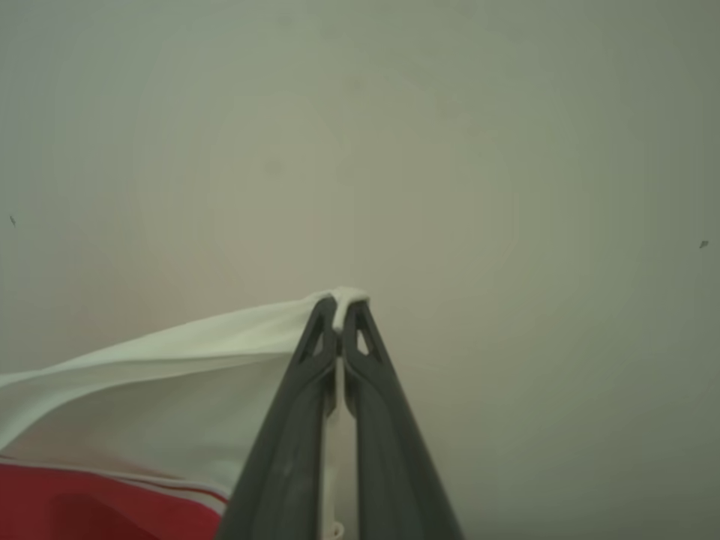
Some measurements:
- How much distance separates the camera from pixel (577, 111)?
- 29.7 cm
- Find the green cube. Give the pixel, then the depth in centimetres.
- I can't answer that: there isn't a green cube in the photo.
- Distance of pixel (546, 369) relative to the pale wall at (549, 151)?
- 17.3 cm
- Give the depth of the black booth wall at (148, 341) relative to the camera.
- I don't see any black booth wall in this image.
